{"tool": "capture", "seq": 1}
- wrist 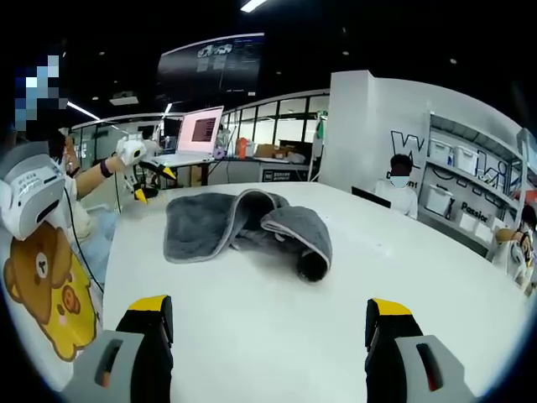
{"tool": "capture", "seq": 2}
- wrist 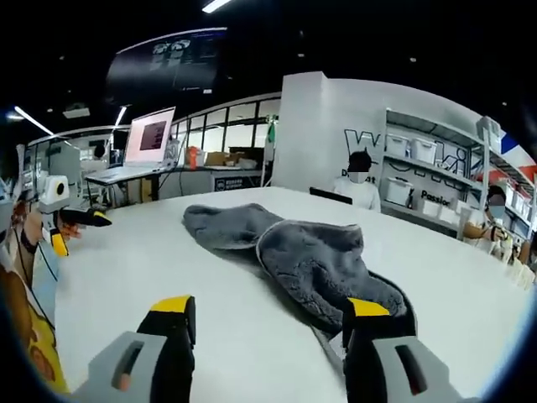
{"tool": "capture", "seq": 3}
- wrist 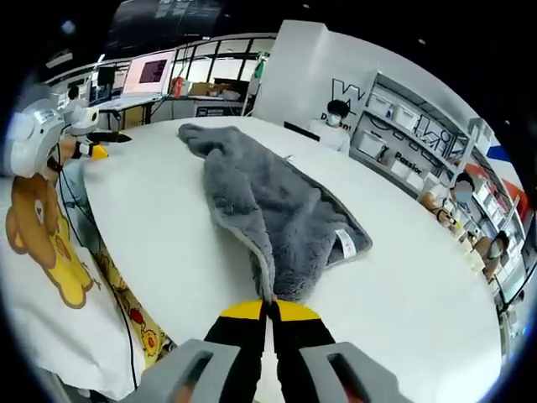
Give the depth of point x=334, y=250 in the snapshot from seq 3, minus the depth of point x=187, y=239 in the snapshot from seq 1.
-0.061 m.
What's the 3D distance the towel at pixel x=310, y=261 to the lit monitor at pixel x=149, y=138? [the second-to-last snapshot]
About 0.746 m.
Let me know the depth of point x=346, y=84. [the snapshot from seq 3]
About 1.866 m.
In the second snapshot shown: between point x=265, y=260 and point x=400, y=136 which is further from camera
Point x=400, y=136.
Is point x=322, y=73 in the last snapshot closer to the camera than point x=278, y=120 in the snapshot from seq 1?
Yes.
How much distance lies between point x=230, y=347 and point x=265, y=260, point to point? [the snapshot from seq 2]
About 0.140 m.
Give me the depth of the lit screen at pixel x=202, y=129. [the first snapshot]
About 0.731 m.
